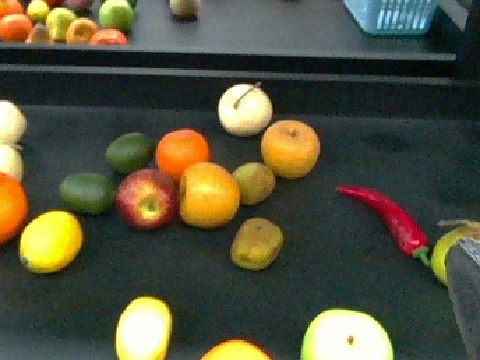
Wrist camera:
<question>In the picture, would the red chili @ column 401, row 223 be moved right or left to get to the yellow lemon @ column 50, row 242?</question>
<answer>Left.</answer>
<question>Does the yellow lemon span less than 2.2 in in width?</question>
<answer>No.</answer>
